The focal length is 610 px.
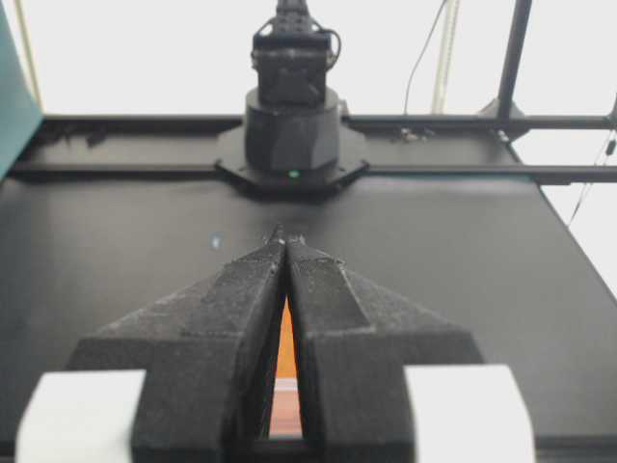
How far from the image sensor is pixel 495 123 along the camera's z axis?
0.939 metres

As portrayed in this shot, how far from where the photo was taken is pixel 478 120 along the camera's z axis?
0.938 m
